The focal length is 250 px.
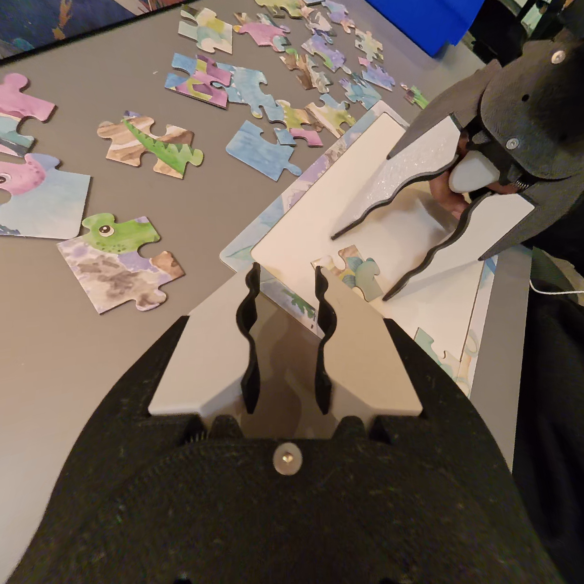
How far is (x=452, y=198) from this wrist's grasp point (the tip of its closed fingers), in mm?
156

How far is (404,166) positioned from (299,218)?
80mm

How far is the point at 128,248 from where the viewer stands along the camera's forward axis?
0.143m

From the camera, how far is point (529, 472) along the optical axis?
19.0cm

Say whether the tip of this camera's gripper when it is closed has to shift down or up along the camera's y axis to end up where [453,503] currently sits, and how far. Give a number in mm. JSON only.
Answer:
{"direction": "down", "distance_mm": 53}

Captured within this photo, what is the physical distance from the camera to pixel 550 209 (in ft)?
0.475

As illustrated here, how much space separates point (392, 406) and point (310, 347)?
9.9cm

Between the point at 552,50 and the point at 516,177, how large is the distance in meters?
0.062

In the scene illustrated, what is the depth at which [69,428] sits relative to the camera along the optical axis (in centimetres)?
10.9

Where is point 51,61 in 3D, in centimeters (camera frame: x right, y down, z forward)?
(-16.3, -15.6, 16.6)

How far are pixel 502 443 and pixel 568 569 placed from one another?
3.33 inches

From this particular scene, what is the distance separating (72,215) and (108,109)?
0.088 m

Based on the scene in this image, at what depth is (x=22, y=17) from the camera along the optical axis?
0.151 m

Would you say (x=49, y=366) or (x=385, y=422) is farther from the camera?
(x=49, y=366)

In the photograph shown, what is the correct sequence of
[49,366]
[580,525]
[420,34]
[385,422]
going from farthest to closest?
1. [420,34]
2. [580,525]
3. [49,366]
4. [385,422]

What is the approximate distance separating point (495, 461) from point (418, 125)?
17.9cm

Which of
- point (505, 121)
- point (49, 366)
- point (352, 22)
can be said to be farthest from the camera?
point (352, 22)

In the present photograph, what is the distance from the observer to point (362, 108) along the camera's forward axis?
0.931 ft

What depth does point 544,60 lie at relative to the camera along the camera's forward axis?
0.131m

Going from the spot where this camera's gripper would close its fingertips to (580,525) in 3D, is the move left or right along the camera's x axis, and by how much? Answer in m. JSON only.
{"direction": "right", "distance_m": 0.198}

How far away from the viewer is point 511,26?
135.6 centimetres

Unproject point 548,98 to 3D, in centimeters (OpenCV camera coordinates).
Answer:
(13.9, -10.5, 13.3)

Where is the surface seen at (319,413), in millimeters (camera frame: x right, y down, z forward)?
(17, 74, 150)

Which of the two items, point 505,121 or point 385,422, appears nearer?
point 385,422

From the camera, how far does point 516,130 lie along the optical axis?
139 mm

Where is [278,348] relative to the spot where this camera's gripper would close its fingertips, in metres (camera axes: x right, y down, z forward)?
(-0.009, 0.050, 0.002)

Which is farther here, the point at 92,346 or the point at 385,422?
the point at 92,346
